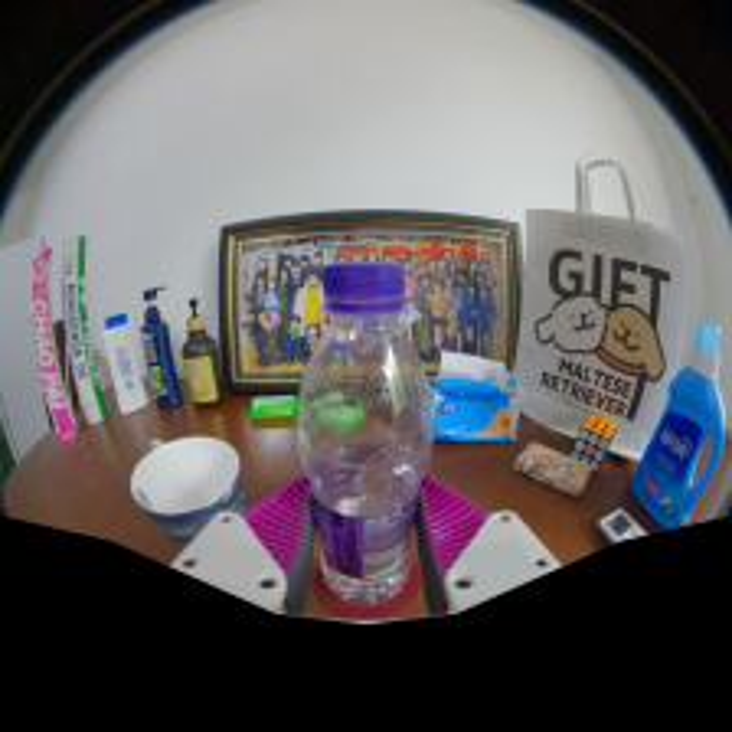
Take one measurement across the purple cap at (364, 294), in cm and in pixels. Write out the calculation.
Actual size ≈ 1.7 cm
Opposite edges: (364, 263), (364, 315)
Size in pixels = 315 - 263 = 52 px
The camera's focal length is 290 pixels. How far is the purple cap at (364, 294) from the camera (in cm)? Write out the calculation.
Depth = focal length * actual size / size in pixels = 290 * 1.7 / 52 = 9.5 cm
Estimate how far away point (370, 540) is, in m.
0.110
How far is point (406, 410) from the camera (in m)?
0.094
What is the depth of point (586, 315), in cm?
31.6
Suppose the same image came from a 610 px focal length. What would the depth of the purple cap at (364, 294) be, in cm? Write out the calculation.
Depth = focal length * actual size / size in pixels = 610 * 1.7 / 52 = 19.9 cm
